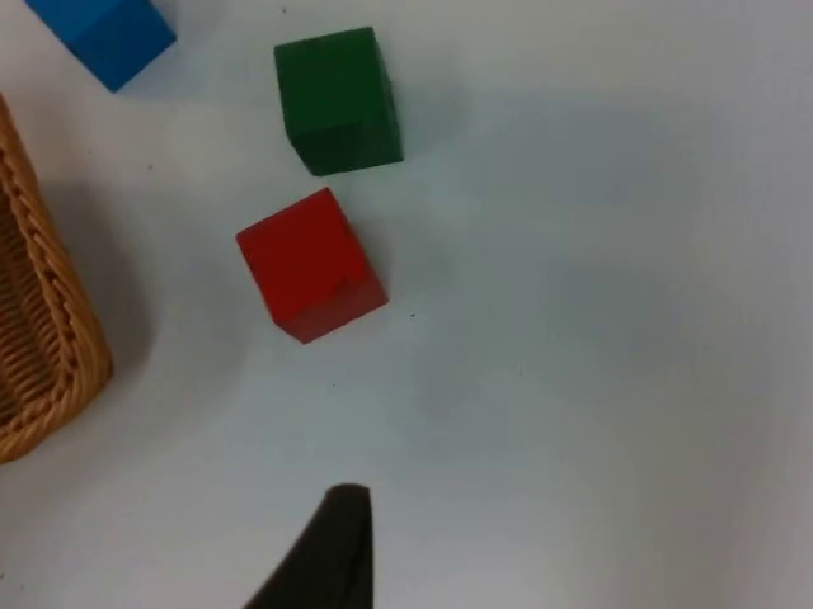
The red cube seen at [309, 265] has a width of 2.0 inches.
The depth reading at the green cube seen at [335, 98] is 14.5 inches.
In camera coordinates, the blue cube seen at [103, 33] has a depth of 16.0 inches.
